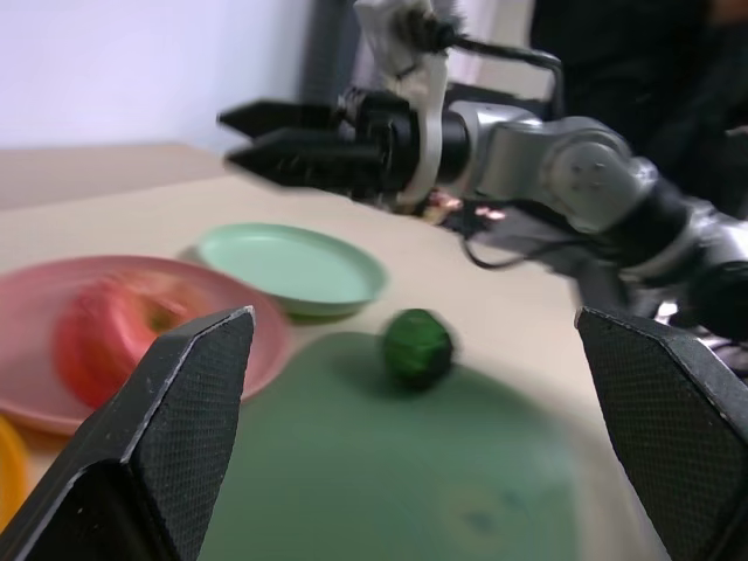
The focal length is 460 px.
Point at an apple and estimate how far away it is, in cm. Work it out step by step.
Position in the image: (115, 318)
Edges: (59, 374), (173, 276)
Apparent size = √((173 − 59)² + (374 − 276)²) = 150 px
Physical size ≈ 8.0 cm
Depth = focal length × physical size / apparent size = 460 × 8.0 / 150 = 24.5 cm
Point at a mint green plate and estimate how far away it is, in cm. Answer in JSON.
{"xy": [318, 275], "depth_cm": 49.2}
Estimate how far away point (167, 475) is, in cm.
6.2
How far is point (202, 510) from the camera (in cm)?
7.1
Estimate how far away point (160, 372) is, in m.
0.067
